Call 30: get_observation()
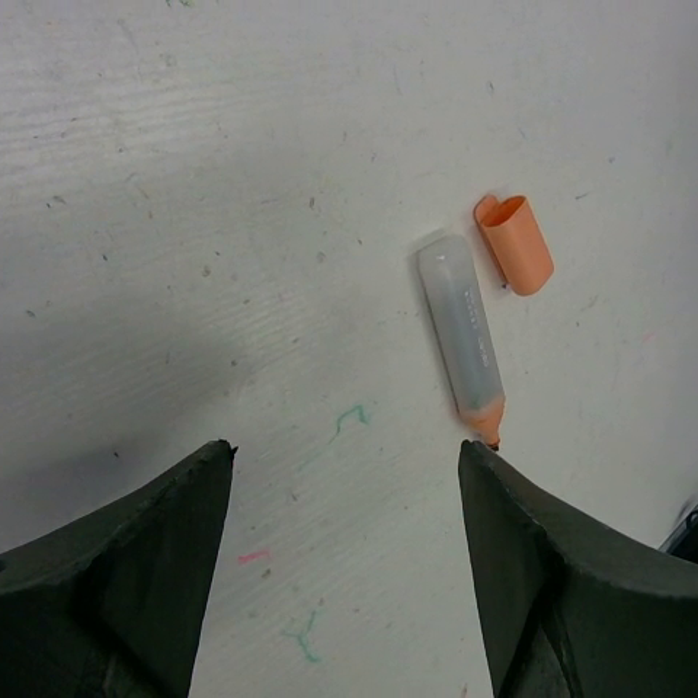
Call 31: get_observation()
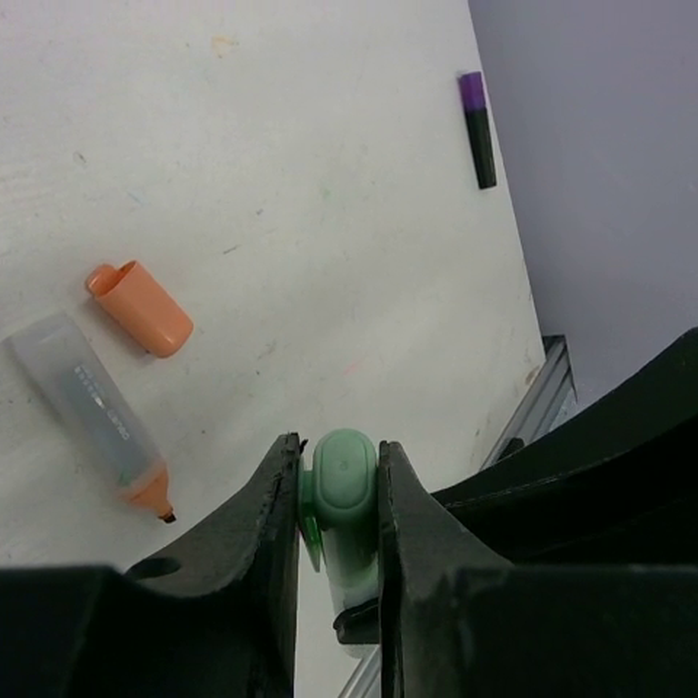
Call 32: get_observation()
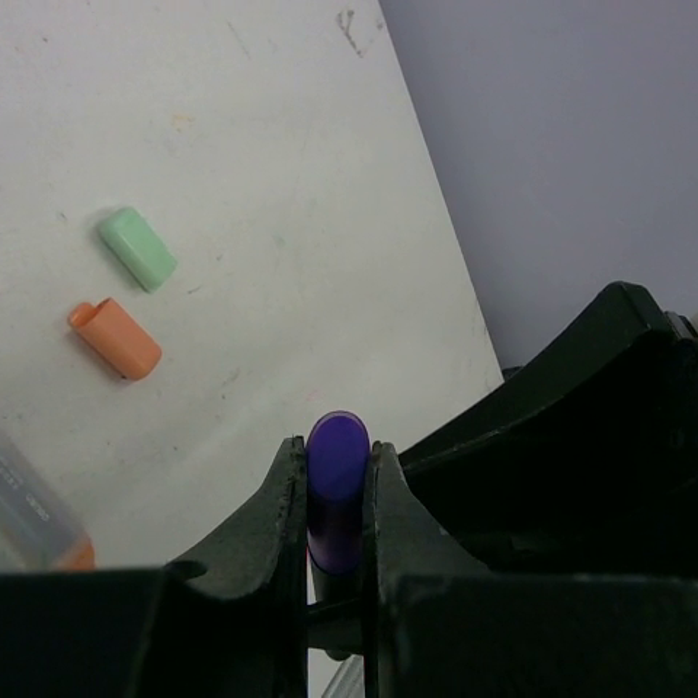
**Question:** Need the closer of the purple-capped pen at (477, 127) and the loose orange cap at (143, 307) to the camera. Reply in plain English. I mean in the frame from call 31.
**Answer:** Should be the loose orange cap.

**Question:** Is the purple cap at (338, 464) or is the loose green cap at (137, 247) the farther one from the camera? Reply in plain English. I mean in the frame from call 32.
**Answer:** The loose green cap.

